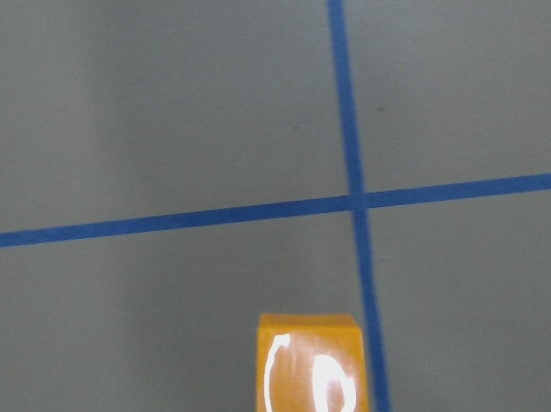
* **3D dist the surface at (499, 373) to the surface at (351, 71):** 21 cm
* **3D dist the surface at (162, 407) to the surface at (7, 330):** 12 cm
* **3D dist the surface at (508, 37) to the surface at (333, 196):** 14 cm
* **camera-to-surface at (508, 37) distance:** 29 cm
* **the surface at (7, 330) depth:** 33 cm
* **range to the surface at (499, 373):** 30 cm
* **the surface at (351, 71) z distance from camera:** 30 cm
